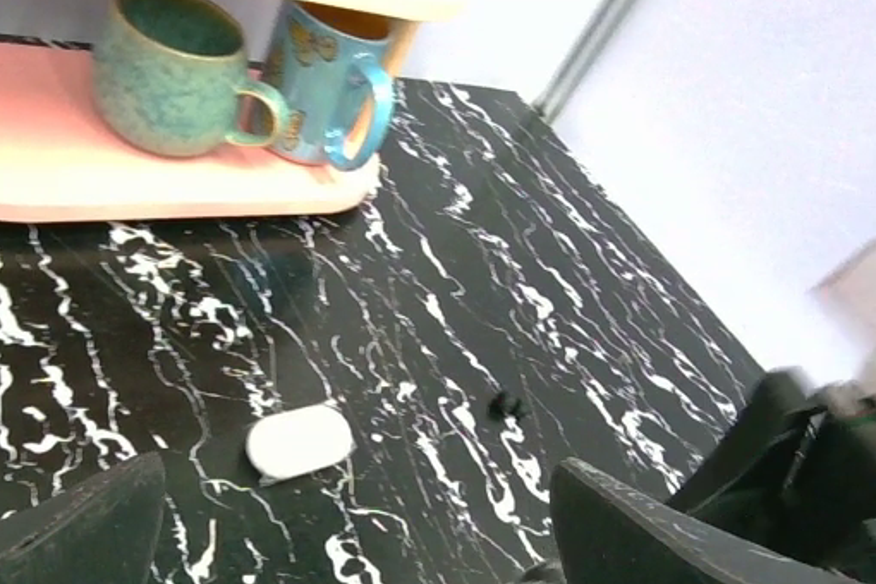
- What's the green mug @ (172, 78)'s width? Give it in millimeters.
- 134 millimeters
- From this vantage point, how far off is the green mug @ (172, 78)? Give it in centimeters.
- 43.7 centimeters
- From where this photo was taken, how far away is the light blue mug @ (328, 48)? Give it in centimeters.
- 47.7 centimeters
